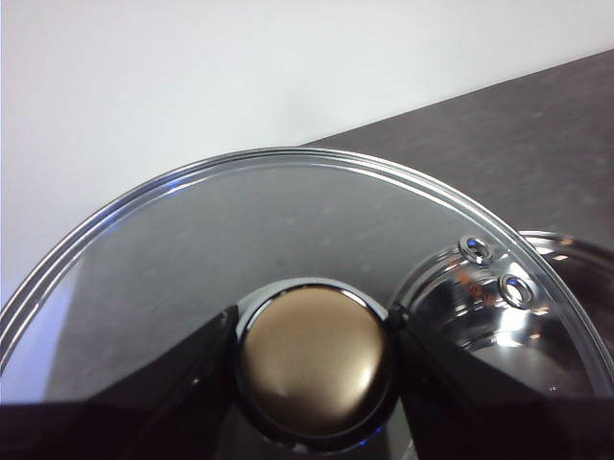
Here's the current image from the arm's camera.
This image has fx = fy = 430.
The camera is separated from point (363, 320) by 4.4 in.
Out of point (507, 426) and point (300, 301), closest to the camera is point (507, 426).
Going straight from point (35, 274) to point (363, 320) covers 5.0 in.
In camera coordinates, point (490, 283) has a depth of 7.3 in.
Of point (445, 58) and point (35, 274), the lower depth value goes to point (35, 274).
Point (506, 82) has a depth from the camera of 34.4 in.
